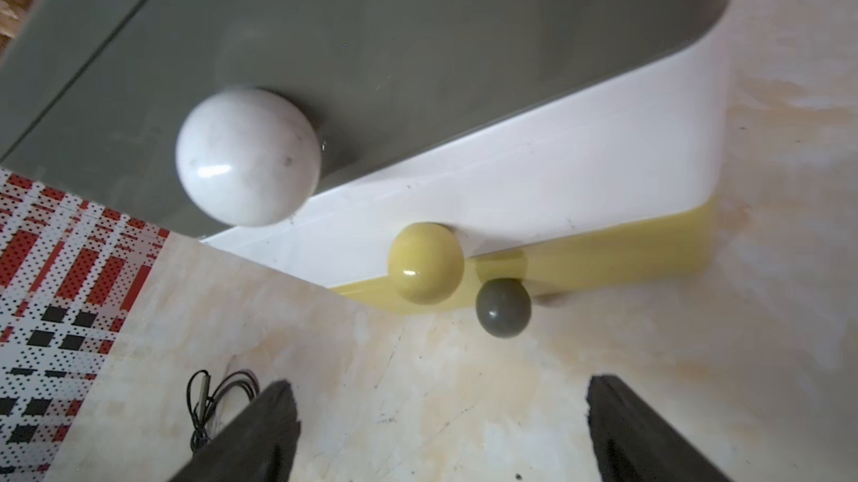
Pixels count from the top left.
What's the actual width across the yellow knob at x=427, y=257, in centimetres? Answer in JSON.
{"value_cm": 2.7}
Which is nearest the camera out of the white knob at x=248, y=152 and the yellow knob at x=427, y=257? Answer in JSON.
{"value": "white knob"}
